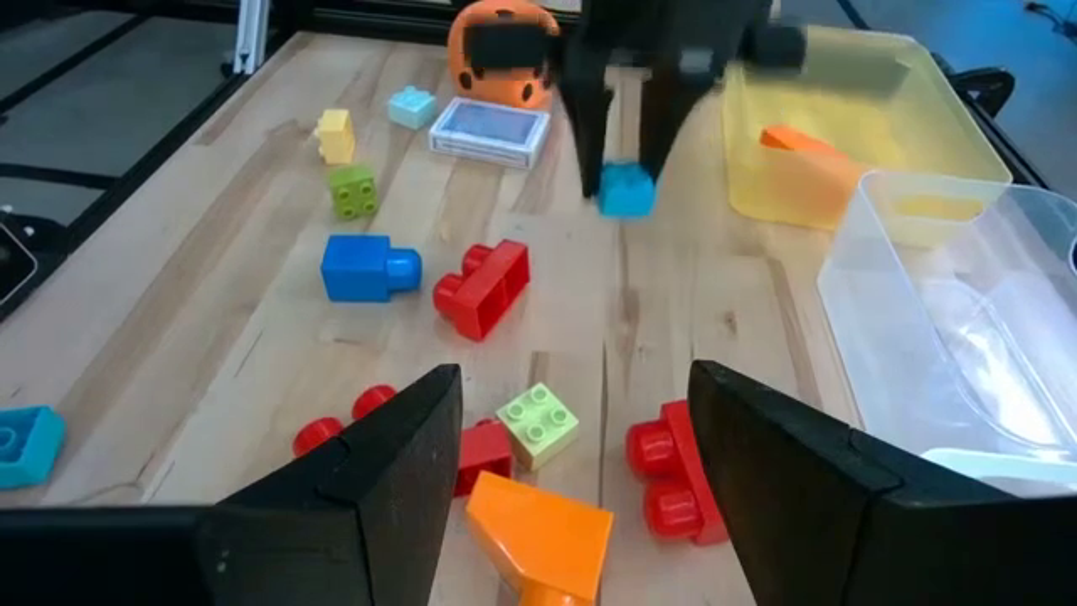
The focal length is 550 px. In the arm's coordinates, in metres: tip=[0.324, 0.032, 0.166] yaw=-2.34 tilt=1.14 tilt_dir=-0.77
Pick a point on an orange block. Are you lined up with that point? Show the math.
Orange block: at (541, 531)
Spot straight below the gripper: below the image
Offset right in the image ≈ -0.005 m
Offset up in the image ≈ 0.030 m
Image right, in the arm's axes = (cos(yaw), sin(yaw)) = (cos(-2.34), sin(-2.34)) = (-0.696, -0.718)
Image up, in the arm's axes = (-sin(yaw), cos(yaw)) = (0.718, -0.696)
Move = offset right × image right + offset up × image up = -0.005 × (-0.696, -0.718) + 0.030 × (0.718, -0.696) = (0.025, -0.017) m
New position = tip + move = (0.324, 0.032) + (0.025, -0.017) = (0.349, 0.015) m
Distance to move = √(0.025² + (-0.017)²) = 0.030 m
Lined up (within 0.02 m)? 0.030 ≥ 0.02, so no
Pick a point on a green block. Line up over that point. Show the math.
Green block: at (535, 418)
Spot straight below the gripper: below the image
Offset right in the image ≈ -0.008 m
Offset up in the image ≈ 0.092 m
Image right, in the arm's axes = (cos(yaw), sin(yaw)) = (cos(-2.34), sin(-2.34)) = (-0.696, -0.718)
Image up, in the arm's axes = (-sin(yaw), cos(yaw)) = (0.718, -0.696)
Move = offset right × image right + offset up × image up = -0.008 × (-0.696, -0.718) + 0.092 × (0.718, -0.696) = (0.072, -0.058) m
New position = tip + move = (0.324, 0.032) + (0.072, -0.058) = (0.396, -0.026) m
Distance to move = √(0.072² + (-0.058)²) = 0.092 m
Lined up already (within 0.02 m)? 0.092 ≥ 0.02, so no
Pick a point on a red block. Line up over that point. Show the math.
Red block: at (477, 295)
Spot straight below the gripper: below the image
Offset right in the image ≈ -0.043 m
Offset up in the image ≈ 0.165 m
Image right, in the arm's axes = (cos(yaw), sin(yaw)) = (cos(-2.34), sin(-2.34)) = (-0.696, -0.718)
Image up, in the arm's axes = (-sin(yaw), cos(yaw)) = (0.718, -0.696)
Move = offset right × image right + offset up × image up = -0.043 × (-0.696, -0.718) + 0.165 × (0.718, -0.696) = (0.148, -0.084) m
New position = tip + move = (0.324, 0.032) + (0.148, -0.084) = (0.472, -0.052) m
Distance to move = √(0.148² + (-0.084)²) = 0.170 m
Lined up already (within 0.02 m)? 0.170 ≥ 0.02, so no
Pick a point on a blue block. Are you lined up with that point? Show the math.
Blue block: at (372, 270)
Spot straight below the gripper: below the image
Offset right in the image ≈ -0.109 m
Offset up in the image ≈ 0.184 m
Image right, in the arm's axes = (cos(yaw), sin(yaw)) = (cos(-2.34), sin(-2.34)) = (-0.696, -0.718)
Image up, in the arm's axes = (-sin(yaw), cos(yaw)) = (0.718, -0.696)
Move = offset right × image right + offset up × image up = -0.109 × (-0.696, -0.718) + 0.184 × (0.718, -0.696) = (0.208, -0.050) m
New position = tip + move = (0.324, 0.032) + (0.208, -0.050) = (0.532, -0.018) m
Distance to move = √(0.208² + (-0.050)²) = 0.214 m
Lined up (within 0.02 m)? 0.214 ≥ 0.02, so no
